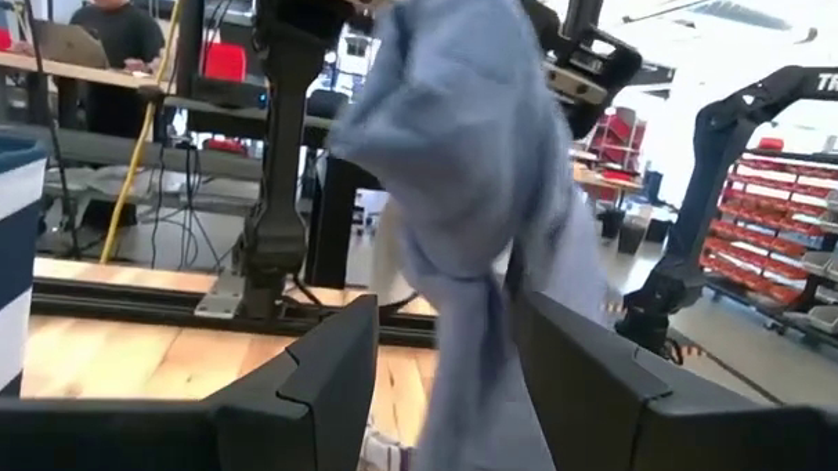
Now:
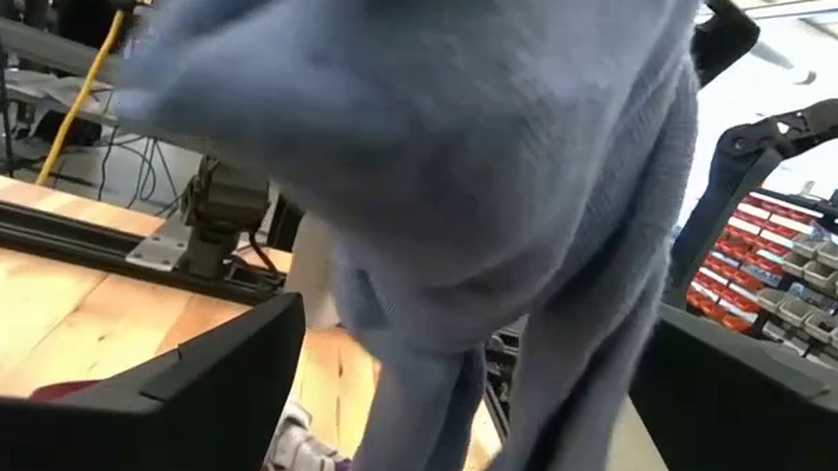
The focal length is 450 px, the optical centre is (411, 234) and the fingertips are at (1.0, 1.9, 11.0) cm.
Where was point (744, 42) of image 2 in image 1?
[632, 70]
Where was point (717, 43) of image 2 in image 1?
[613, 71]
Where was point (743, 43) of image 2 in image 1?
[631, 71]
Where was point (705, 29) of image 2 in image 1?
[610, 58]
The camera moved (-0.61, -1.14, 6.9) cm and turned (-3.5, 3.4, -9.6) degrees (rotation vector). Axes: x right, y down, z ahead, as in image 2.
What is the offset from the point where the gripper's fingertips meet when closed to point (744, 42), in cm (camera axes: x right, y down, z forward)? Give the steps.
Same point in image 1: (632, 70)
Lens distortion: small
Without the rotation = (632, 70) rotated by (3.5, -3.4, 9.6) degrees = (630, 81)
Disparity in x = 630 - 744 = -114 px
Pixels from centre = 630 - 411 = 219 px
Depth = (focal length × move right - pixels from centre × move ahead) / disparity = (450 × (-0.61) - 219 × 6.9) / (-114) = (-274.5 - 1511.1) / (-114) = -1785.6 / (-114) = 15.7 cm
Right of the camera ≈ 11.8 cm
Down from the camera ≈ -6.8 cm
From the fingertips = (right, down, depth) - fingertips = (11.8, -6.8, 15.7) - (1.0, 1.9, 11.0) = (10.8, -8.7, 4.7) cm
Between the fingers? no
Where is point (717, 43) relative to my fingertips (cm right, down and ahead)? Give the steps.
Same point in image 1: (613, 71)
Lens distortion: small
Without the rotation = (613, 71) rotated by (3.5, -3.4, 9.6) degrees = (612, 78)
Disparity in x = 612 - 717 = -105 px
Pixels from centre = 612 - 411 = 201 px
Depth = (focal length × move right - pixels from centre × move ahead) / disparity = (450 × (-0.61) - 201 × 6.9) / (-105) = (-274.5 - 1386.9) / (-105) = -1661.4 / (-105) = 15.8 cm
Right of the camera ≈ 10.9 cm
Down from the camera ≈ -6.8 cm
From the fingertips = (right, down, depth) - fingertips = (10.9, -6.8, 15.8) - (1.0, 1.9, 11.0) = (9.9, -8.7, 4.8) cm
Between the fingers? no
